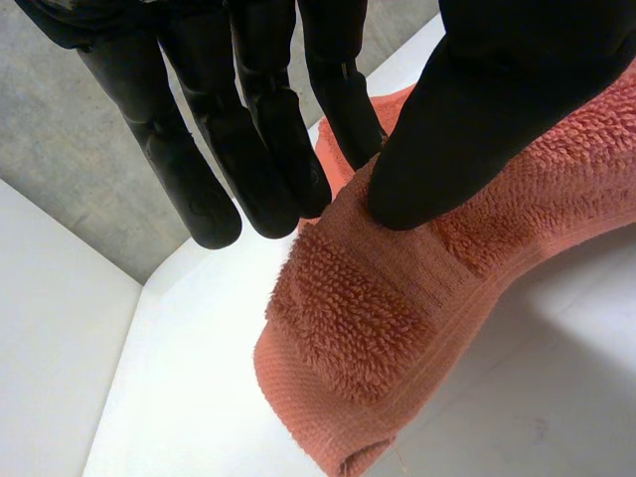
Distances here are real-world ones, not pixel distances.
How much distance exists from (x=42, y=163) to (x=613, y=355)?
0.676 metres

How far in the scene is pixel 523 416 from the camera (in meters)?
0.131

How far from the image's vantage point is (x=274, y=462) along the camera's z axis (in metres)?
0.190

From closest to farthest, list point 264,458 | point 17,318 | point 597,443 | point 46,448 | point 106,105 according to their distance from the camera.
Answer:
point 597,443 < point 264,458 < point 46,448 < point 17,318 < point 106,105

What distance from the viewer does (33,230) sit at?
20.58 inches

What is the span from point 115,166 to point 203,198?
1.815 feet

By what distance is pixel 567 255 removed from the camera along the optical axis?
16.0cm

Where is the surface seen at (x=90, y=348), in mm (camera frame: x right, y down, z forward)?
(-264, 124, 449)

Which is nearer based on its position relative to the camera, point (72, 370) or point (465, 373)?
point (465, 373)

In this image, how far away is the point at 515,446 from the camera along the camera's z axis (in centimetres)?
12.6

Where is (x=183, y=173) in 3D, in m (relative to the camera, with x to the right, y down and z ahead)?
(-0.039, -0.020, 0.113)

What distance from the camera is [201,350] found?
0.326 m

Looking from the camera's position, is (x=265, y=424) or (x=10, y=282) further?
(x=10, y=282)

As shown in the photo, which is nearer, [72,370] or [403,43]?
[72,370]

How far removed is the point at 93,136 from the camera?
0.563 metres

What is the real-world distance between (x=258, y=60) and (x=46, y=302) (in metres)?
0.457

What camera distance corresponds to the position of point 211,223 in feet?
0.374

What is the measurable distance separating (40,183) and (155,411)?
0.439m

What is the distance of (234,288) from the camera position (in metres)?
0.366

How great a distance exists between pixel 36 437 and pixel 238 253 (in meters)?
0.236

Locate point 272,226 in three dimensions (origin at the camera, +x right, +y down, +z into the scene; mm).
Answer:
(-15, -5, 125)

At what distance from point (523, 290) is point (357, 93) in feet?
0.347

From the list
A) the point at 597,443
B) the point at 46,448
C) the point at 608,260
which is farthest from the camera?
the point at 46,448
